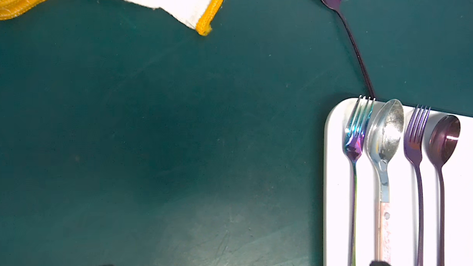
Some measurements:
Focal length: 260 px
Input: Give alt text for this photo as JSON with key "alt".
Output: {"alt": "Cutlery lying on a tray at the side of a table"}
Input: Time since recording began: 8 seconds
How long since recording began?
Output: 8 seconds
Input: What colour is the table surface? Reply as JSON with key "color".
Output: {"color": "dark green"}
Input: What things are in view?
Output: Forks, spoons, a tray, a cloth
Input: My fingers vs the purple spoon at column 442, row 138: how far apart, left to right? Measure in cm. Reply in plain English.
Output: I need to move sideways to line up with the purple spoon at column 442, row 138, and the move is 21.3 cm right.
